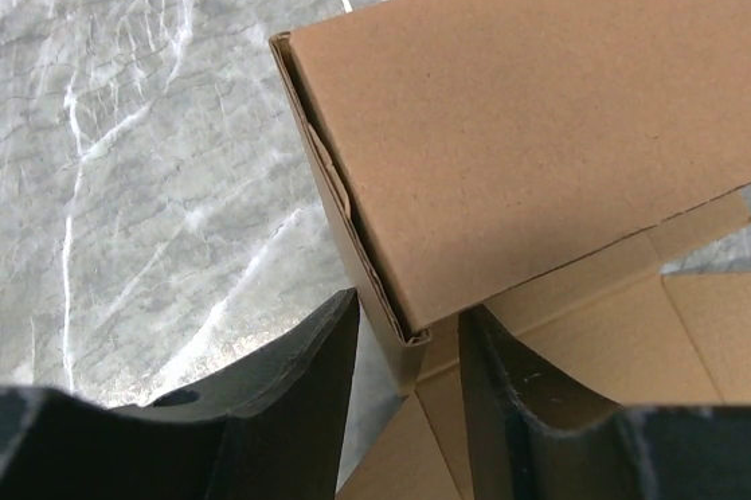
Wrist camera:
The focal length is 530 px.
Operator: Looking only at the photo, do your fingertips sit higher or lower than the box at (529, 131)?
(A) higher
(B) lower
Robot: (B)
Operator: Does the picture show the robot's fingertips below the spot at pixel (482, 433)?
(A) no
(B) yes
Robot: (A)
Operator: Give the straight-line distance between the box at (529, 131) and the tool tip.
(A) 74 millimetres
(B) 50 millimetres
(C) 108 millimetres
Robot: (A)
